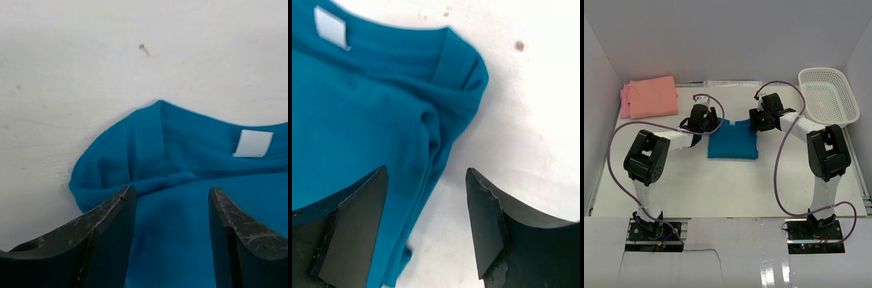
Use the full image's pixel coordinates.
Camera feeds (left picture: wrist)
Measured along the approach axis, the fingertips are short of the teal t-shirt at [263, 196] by 29 millimeters.
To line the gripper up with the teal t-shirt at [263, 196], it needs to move 61 millimeters right.
